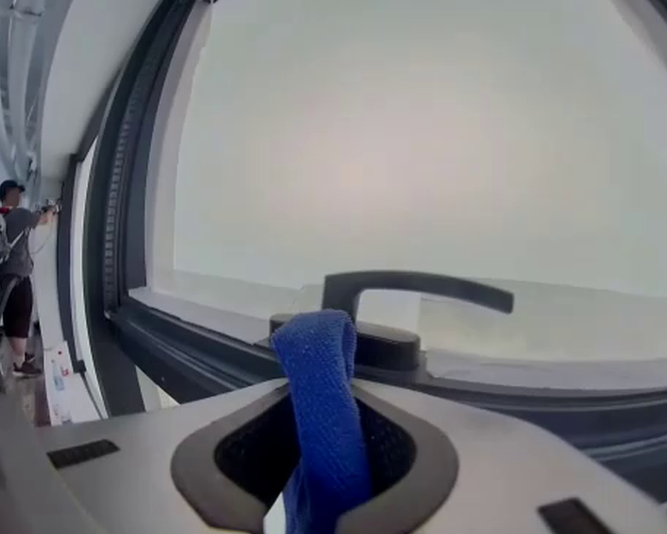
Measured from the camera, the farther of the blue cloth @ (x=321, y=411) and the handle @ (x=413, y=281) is the handle.
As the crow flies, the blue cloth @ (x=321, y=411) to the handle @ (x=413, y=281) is 9.3 cm.
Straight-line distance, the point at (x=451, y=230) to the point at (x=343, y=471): 15.8 cm.
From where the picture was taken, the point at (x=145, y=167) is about 30.5 cm away.
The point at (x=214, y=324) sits 20.5 cm from the camera.
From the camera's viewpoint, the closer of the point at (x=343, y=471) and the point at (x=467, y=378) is the point at (x=343, y=471).
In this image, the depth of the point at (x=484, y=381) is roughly 11.4 cm.
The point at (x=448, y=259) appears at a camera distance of 15.3 cm.
